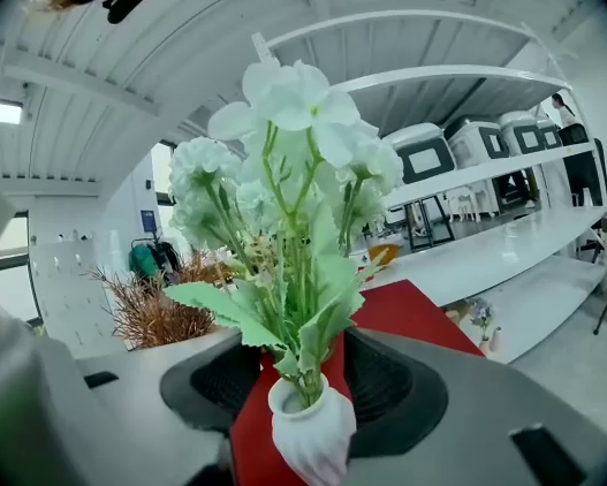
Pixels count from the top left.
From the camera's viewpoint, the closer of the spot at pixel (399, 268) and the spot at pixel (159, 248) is the spot at pixel (399, 268).
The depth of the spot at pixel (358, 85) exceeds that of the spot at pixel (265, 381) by 232 millimetres.
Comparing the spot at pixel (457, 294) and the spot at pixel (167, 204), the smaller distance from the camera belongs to the spot at pixel (457, 294).
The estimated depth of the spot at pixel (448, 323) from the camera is 232 millimetres.
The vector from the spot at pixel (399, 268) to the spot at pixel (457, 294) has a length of 380 millimetres.
